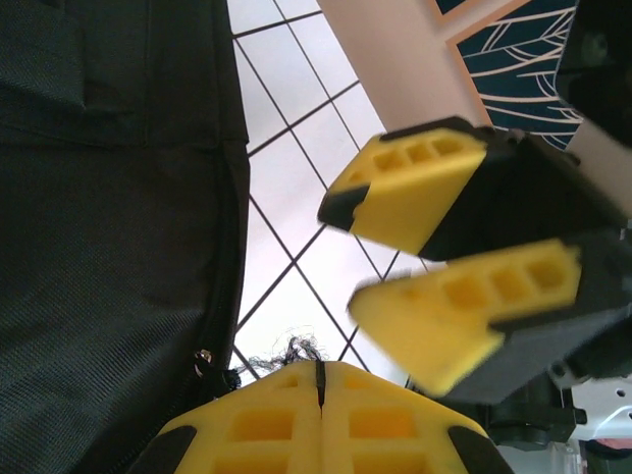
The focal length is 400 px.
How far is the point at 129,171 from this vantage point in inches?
7.82

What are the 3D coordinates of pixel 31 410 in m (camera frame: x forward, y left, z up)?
(0.138, 0.099, -0.060)

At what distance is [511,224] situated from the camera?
16.3 centimetres

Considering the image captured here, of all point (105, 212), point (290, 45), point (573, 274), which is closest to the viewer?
point (573, 274)

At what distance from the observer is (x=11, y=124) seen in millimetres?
166

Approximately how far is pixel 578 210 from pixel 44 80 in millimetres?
218

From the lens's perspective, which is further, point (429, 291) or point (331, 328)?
point (331, 328)

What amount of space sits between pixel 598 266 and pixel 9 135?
21.8 cm

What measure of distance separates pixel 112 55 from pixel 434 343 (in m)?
0.210

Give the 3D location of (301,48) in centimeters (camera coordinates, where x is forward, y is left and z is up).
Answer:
(46.5, 1.7, 21.8)

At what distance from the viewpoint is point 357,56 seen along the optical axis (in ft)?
1.977

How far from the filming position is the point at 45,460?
140 mm

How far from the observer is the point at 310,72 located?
18.36 inches

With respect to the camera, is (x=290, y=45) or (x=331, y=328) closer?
(x=331, y=328)

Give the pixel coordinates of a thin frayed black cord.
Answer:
[292,349]

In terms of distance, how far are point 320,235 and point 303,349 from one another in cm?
11.7

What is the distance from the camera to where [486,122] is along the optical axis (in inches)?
22.95

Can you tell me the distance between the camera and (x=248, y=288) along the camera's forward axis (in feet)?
1.051
